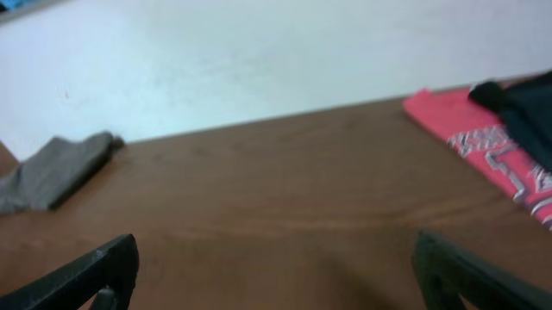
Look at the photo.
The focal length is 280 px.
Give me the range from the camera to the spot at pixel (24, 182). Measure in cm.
roughly 65.6 cm

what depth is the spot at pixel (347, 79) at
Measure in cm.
roughly 57.2 cm

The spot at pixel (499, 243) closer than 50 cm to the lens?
yes

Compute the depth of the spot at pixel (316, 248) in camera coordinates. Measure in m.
roughly 0.336 m

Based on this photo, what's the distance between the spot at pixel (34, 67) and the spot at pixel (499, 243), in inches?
roughly 37.6 in

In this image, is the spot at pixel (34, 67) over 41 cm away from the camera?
yes

